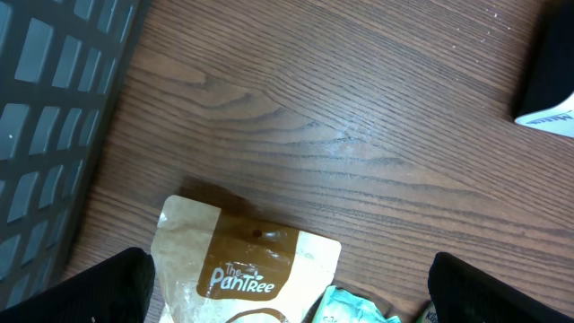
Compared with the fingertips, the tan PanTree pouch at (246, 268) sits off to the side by 3.2 centimeters to the left.
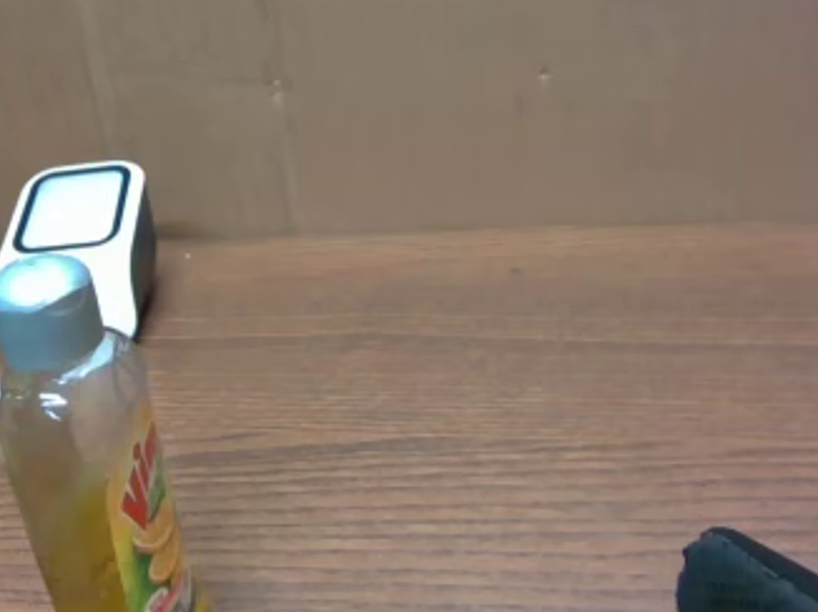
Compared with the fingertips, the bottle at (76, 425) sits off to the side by 6.5 centimeters to the left.
